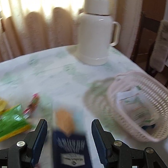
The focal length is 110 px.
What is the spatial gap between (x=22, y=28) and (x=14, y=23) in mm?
76

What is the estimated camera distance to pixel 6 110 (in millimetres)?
229

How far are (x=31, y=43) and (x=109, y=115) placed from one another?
0.801 m

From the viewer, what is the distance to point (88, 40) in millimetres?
358

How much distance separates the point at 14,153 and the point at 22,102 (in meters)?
0.242

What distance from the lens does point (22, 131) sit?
0.633 feet

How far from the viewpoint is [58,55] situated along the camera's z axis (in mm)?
441

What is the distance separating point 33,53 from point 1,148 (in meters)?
0.353

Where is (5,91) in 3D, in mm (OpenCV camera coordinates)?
(-240, 20, 287)

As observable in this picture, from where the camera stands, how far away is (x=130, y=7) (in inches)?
34.30

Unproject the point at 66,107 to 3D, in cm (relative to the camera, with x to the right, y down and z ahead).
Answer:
(-4.2, 5.8, 27.1)

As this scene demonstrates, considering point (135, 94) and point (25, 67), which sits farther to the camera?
point (25, 67)

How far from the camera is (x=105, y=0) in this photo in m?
0.283

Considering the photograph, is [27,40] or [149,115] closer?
[149,115]

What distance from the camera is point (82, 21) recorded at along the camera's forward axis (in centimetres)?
32.3

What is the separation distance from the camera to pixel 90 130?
23.2 cm

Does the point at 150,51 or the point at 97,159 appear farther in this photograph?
the point at 150,51

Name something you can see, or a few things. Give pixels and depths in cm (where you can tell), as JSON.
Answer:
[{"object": "green pack", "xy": [9, 124], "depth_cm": 19.2}, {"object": "pink basket", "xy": [161, 89], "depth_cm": 25.3}, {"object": "navy sea-salt cracker pack", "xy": [70, 149]}, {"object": "pink candy", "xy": [33, 102], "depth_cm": 25.4}]
